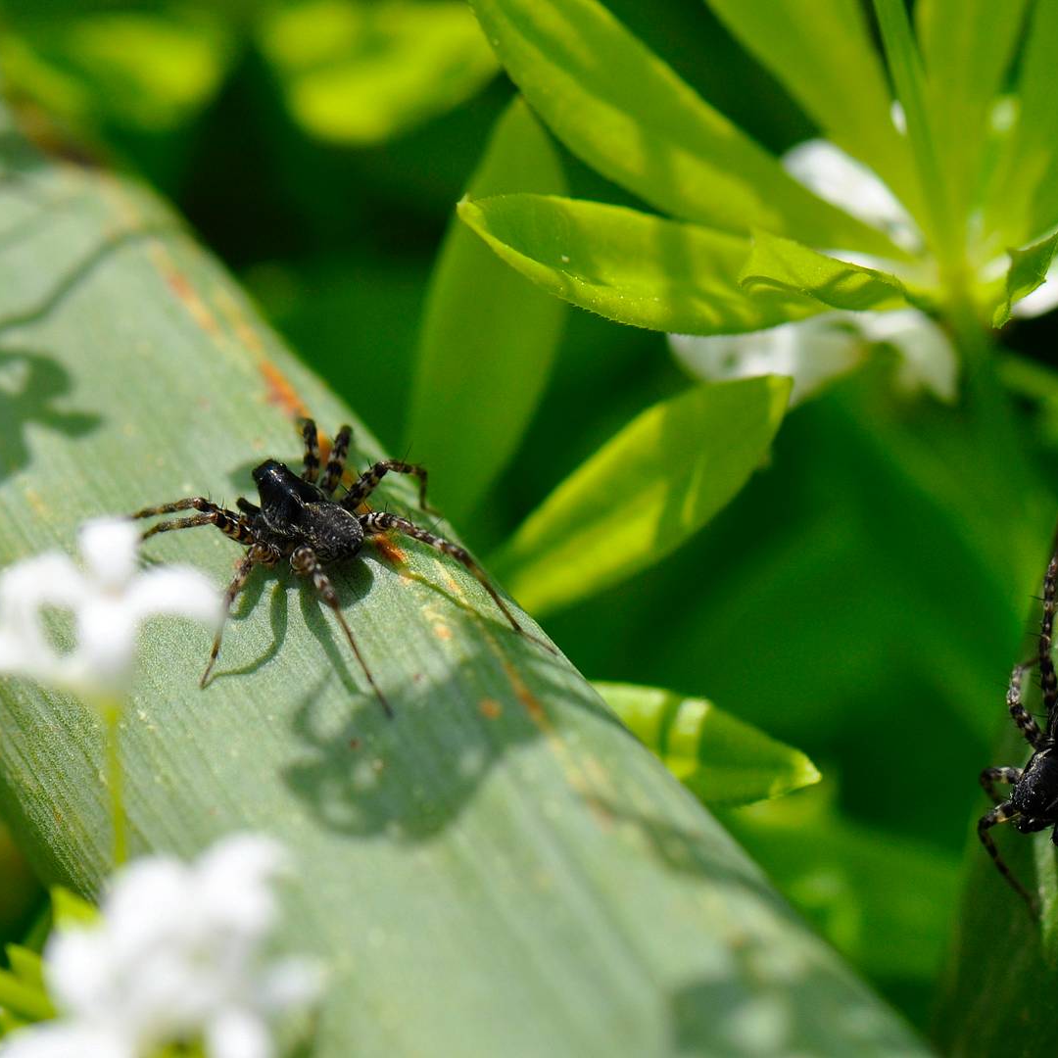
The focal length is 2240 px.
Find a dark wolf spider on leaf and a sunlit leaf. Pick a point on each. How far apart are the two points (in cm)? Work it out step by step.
Dark wolf spider on leaf: at (312, 529), depth ~ 10.7 cm
Sunlit leaf: at (668, 265), depth ~ 10.4 cm
Difference in the image plane ~ 2.1 cm
Depth difference = 10.7 - 10.4 = 0.3 cm
Distance = sqrt(difference in the image plane**2 + depth difference**2) = sqrt(2.1**2 + 0.3**2) = 2.1 cm
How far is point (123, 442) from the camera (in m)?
0.111
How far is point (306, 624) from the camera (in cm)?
10.1
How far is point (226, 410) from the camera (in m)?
0.112
